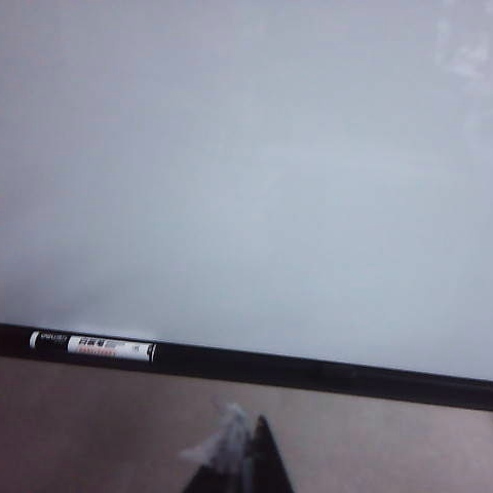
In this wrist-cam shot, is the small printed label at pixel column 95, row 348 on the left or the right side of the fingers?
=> Left
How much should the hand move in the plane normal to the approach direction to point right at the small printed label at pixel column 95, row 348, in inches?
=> Left by 7.4 inches, then down by 9.0 inches
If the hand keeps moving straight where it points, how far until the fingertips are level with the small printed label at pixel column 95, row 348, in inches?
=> 11.2 inches
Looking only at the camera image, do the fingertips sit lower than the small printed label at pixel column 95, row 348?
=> Yes
